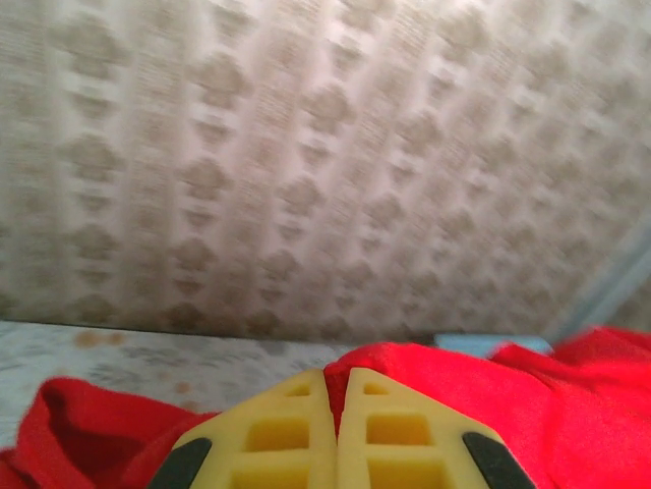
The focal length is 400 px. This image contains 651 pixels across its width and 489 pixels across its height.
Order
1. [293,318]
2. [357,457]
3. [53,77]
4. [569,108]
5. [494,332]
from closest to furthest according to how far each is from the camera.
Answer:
[357,457], [53,77], [569,108], [293,318], [494,332]

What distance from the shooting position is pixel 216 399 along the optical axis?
0.609m

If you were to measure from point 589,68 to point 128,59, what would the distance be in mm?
614

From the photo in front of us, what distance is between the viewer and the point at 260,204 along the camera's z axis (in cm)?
59.2

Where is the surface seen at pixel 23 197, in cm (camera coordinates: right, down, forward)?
(-40.4, -6.3, 51.8)

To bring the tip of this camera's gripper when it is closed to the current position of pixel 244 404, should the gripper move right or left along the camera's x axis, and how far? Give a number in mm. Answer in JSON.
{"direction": "left", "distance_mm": 18}

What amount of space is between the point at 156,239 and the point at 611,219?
81.9cm

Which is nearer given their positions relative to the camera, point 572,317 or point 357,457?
point 357,457

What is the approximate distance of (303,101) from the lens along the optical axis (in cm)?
51.4

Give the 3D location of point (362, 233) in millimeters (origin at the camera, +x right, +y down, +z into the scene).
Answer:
(56, -19, 661)

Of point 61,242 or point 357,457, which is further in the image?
point 61,242

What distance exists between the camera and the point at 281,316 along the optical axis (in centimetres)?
73.6

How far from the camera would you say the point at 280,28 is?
1.505ft

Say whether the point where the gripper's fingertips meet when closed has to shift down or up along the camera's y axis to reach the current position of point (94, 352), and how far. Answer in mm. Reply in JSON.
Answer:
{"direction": "down", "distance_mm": 132}

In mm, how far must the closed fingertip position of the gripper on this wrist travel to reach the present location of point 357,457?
36

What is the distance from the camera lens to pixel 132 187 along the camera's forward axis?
53.9 centimetres

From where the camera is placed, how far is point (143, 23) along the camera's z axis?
0.431 metres

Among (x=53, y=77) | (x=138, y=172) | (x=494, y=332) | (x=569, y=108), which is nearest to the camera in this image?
(x=53, y=77)

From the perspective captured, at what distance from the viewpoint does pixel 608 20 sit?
527 millimetres

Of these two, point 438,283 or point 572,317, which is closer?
point 438,283

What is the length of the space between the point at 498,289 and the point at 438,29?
0.527m

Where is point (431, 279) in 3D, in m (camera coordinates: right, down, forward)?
(0.196, 0.066, 0.757)

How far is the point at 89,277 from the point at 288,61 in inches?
17.41

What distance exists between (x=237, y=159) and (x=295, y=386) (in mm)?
500

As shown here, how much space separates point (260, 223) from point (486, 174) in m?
0.369

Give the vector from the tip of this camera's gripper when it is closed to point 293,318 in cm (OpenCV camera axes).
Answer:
(-6.9, 10.3, 65.3)

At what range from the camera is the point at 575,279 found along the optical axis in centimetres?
84.0
